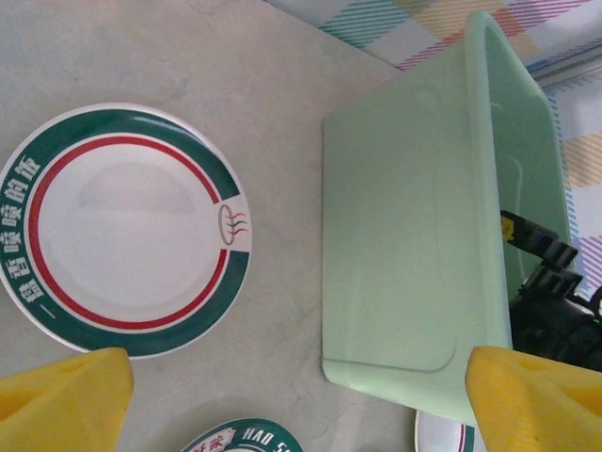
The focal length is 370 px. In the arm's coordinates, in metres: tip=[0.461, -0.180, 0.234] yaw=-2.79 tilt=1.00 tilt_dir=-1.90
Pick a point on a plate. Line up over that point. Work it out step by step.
Plate: at (126, 220)
Where the gripper would land: (77, 341)
Gap right in the picture: about 0.025 m
Gap up in the picture: about 0.085 m
Picture right, in the arm's axes = (cos(yaw), sin(yaw)) = (cos(-2.79), sin(-2.79)) = (-0.939, -0.344)
Picture up, in the arm's axes = (-sin(yaw), cos(yaw)) = (0.344, -0.939)
Move = gap right * picture right + gap up * picture up = 0.025 * (-0.939, -0.344) + 0.085 * (0.344, -0.939) = (0.006, -0.088) m
Target = tip + move = (0.461, -0.180) + (0.006, -0.088) = (0.467, -0.268) m
Distance to move = sqrt(0.006^2 + (-0.088)^2) = 0.088 m
Lined up before the move (within 0.02 m)? 0.088 >= 0.02, so no
